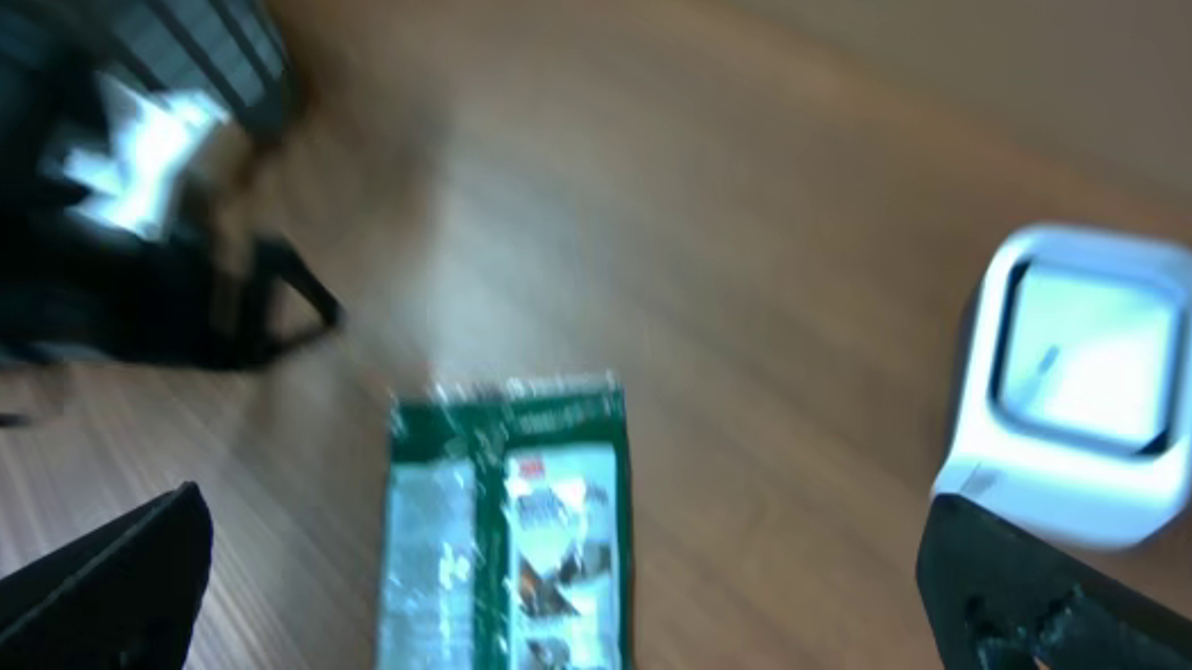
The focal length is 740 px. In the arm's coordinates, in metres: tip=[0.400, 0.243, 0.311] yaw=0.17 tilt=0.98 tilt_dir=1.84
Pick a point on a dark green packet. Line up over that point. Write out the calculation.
Dark green packet: pixel (509, 484)
Spot straight below the gripper: (660, 658)
Gap right in the image ≈ -0.080 m
Gap up in the image ≈ 0.088 m
Image right, in the arm's axes = (cos(yaw), sin(yaw)) = (cos(0.17), sin(0.17)) = (0.986, 0.169)
Image up, in the arm's axes = (-sin(yaw), cos(yaw)) = (-0.169, 0.986)
Move = gap right × image right + gap up × image up = -0.080 × (0.986, 0.169) + 0.088 × (-0.169, 0.986) = (-0.094, 0.073) m
Target = tip + move = (0.400, 0.243) + (-0.094, 0.073) = (0.306, 0.316) m
Length of the move = √((-0.094)² + 0.073²) = 0.119 m
Lined up before moving (within 0.02 m)? 0.119 ≥ 0.02, so no
